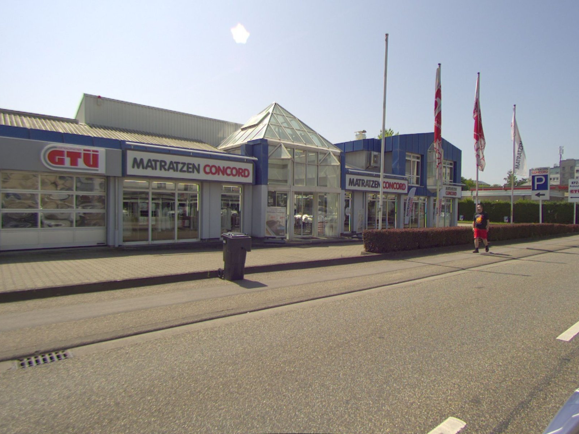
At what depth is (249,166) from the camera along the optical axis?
640 inches

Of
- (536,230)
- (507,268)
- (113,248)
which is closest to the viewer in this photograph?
(507,268)

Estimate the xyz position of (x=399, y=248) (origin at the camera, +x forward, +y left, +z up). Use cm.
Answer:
(1227, -380, -103)

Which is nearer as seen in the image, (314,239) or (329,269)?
(329,269)

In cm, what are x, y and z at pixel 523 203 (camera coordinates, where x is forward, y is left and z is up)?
(4430, -2942, 164)

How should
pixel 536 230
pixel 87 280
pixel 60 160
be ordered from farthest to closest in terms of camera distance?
pixel 536 230
pixel 60 160
pixel 87 280

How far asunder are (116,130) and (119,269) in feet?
36.0

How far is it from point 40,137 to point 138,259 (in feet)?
17.0

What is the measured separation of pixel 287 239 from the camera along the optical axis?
1673cm

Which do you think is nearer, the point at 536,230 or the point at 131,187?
the point at 131,187

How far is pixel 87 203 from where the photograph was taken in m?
17.0

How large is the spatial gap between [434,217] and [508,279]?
20.3 m

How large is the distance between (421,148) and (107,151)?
21.0 m

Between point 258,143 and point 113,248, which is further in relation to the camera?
point 258,143

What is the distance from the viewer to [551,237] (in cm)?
2152

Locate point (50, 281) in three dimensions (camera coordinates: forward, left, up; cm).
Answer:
(703, 459, -119)

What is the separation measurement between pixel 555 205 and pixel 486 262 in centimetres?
4141

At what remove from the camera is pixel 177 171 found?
14169 mm

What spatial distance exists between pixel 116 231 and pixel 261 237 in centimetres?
606

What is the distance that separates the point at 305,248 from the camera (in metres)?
14.3

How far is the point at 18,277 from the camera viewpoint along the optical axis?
7457mm

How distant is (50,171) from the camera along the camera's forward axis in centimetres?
1161

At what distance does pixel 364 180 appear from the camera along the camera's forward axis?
21386 millimetres
